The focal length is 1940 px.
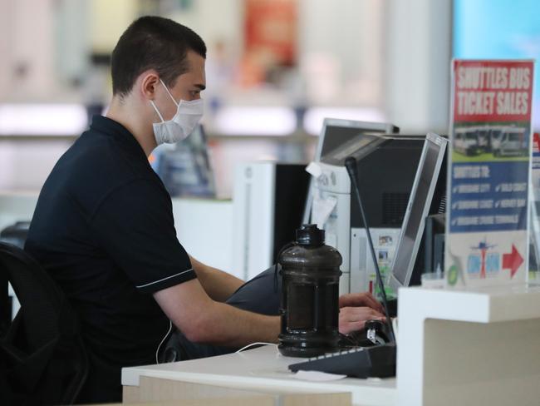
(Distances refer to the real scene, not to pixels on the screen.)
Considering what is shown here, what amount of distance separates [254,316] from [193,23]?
11.2 meters

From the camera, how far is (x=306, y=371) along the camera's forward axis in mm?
3523

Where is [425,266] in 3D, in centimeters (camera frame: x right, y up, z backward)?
(28, -11, -347)

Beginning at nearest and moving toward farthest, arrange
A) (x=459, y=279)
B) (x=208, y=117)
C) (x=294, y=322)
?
(x=459, y=279), (x=294, y=322), (x=208, y=117)

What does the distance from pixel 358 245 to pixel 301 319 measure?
1127 mm

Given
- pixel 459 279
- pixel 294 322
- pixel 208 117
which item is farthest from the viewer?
pixel 208 117

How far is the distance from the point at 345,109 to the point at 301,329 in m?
12.0

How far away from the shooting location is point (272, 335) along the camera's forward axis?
430cm

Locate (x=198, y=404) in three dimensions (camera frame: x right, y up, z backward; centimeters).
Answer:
(-11, -32, -306)

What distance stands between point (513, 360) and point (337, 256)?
66cm

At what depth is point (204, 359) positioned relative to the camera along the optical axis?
3.91 meters

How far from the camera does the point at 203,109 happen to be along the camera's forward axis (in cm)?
493

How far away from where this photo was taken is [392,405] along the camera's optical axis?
3.21m

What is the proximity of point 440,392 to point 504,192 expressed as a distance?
348 mm

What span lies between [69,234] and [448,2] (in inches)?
468

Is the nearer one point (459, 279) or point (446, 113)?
point (459, 279)

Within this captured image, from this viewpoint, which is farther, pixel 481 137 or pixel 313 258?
pixel 313 258

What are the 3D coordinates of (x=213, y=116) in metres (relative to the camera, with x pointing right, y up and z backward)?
(-0.45, 0.69, -15.48)

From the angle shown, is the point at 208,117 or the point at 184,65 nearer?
the point at 184,65

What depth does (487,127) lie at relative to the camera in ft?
10.3

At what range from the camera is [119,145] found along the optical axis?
434cm

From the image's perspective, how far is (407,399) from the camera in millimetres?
3154

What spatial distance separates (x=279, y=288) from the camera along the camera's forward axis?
462 centimetres
